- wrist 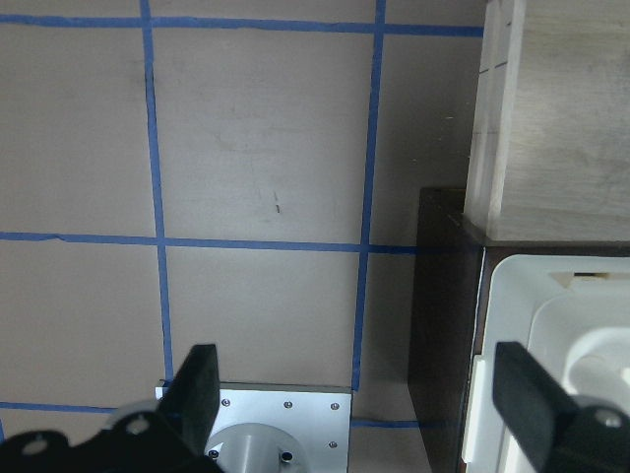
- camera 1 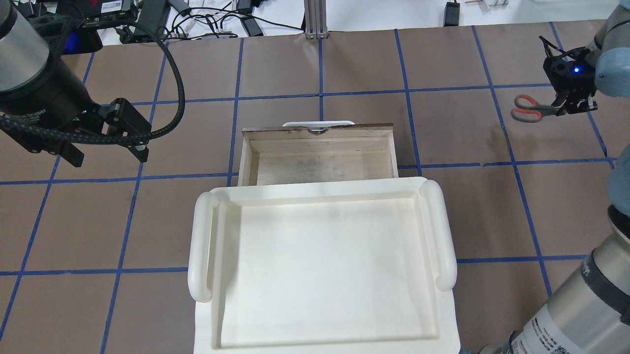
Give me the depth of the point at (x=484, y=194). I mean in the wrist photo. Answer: ~36 centimeters
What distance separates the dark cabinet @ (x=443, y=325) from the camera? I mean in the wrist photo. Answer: ~41 centimeters
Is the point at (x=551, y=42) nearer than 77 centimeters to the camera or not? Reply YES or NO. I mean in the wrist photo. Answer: YES
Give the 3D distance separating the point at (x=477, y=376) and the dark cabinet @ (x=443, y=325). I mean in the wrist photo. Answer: ~8 centimeters
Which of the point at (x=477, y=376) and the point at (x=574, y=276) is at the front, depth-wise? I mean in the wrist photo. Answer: the point at (x=574, y=276)
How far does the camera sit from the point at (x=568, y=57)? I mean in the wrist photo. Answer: ~37 centimeters
